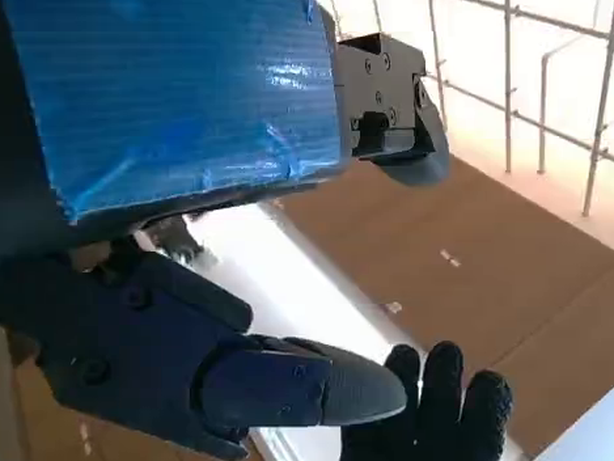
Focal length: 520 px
Point (x=606, y=29) is at a depth of 2.17 m.
Judging by eye, point (x=361, y=291) is 2.09 m from the camera.
The z-distance from the camera to point (x=521, y=419) is 1.54 m.
distance from point (x=496, y=267) to point (x=521, y=419) is roughly 0.61 m
Point (x=361, y=291) lies at a distance from point (x=606, y=29) of about 1.55 m.
